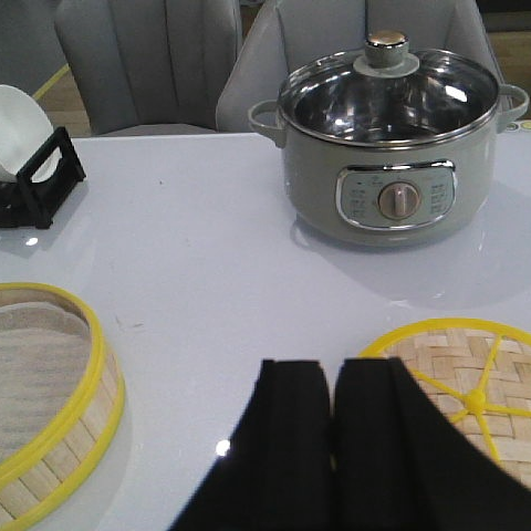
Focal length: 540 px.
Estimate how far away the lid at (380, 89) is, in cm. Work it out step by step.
Actual size ≈ 23.4 cm
Edges: (281, 89), (498, 89)
Size in pixels = 498 − 281 = 217 px
Distance = focal length × actual size ÷ size in pixels = 540 × 23.4 ÷ 217 = 58.2 cm
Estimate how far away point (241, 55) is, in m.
0.908
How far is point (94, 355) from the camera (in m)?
0.431
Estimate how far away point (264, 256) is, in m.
0.616
